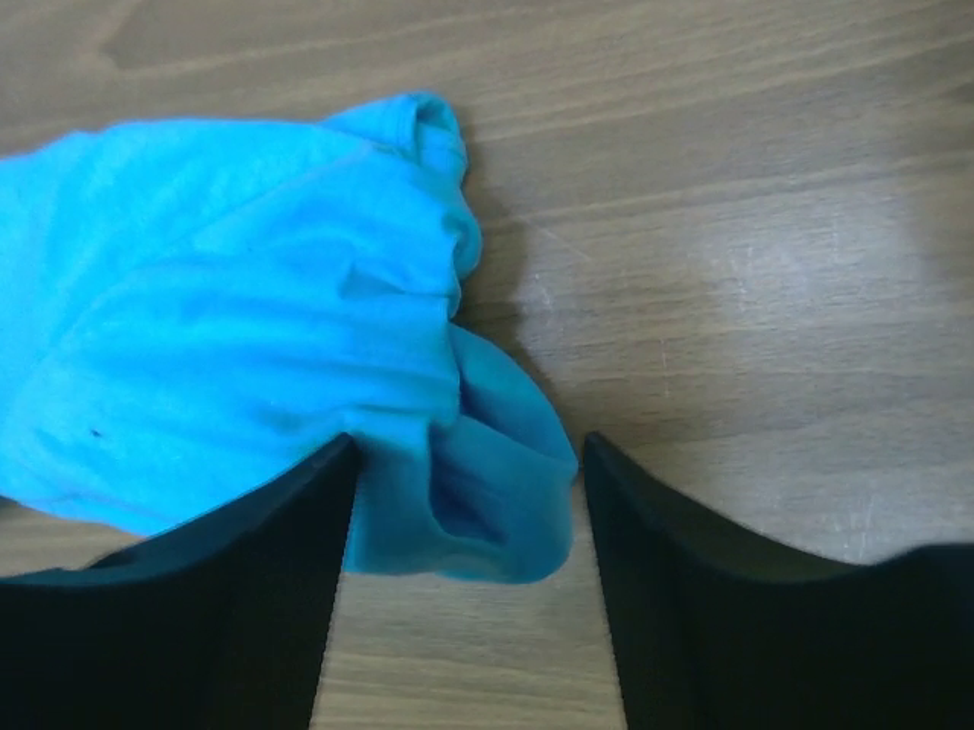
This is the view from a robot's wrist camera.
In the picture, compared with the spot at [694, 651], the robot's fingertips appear higher.
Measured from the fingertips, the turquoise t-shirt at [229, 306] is 7.1cm away.
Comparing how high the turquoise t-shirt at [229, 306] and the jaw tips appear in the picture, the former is higher.
